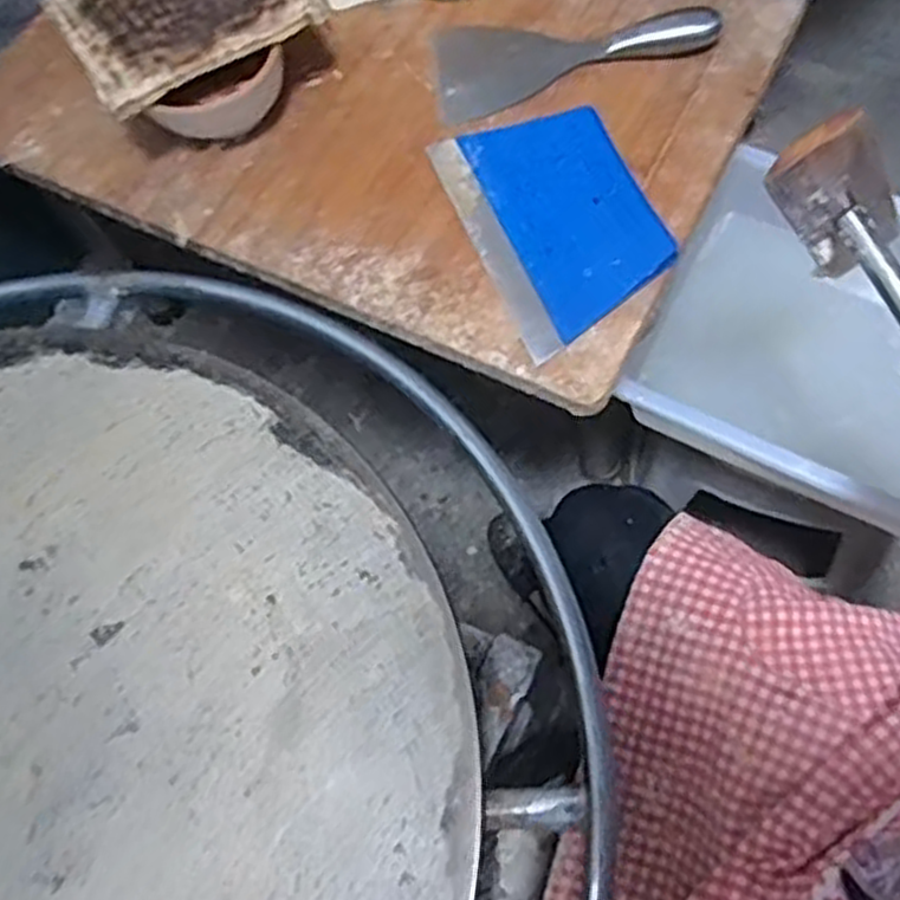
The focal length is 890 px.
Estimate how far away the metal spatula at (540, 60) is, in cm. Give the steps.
Opposite edges: (433, 64), (718, 40)
Actual span ~ 21.7 cm
Span in the image = sqrt((718 - 433)**2 + (64 - 40)**2) = 286 px
Distance from the camera = focal length * actual span / span in the image = 890 * 21.7 / 286 = 67.5 cm
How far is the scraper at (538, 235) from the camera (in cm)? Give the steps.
Opposite edges: (466, 134), (574, 342)
Actual span ~ 16.5 cm
Span in the image = sqrt((574 - 466)**2 + (342 - 134)**2) = 234 px
Distance from the camera = focal length * actual span / span in the image = 890 * 16.5 / 234 = 62.8 cm
